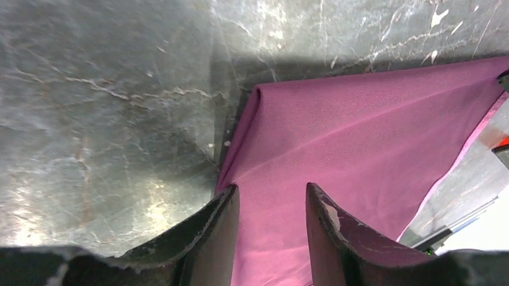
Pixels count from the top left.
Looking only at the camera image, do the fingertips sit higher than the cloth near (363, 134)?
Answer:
No.
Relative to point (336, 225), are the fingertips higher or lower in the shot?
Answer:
The fingertips are higher in the shot.
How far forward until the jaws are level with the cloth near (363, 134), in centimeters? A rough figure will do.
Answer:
Still 4 cm.
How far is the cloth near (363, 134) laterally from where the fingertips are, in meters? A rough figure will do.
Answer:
About 0.05 m right, I think.
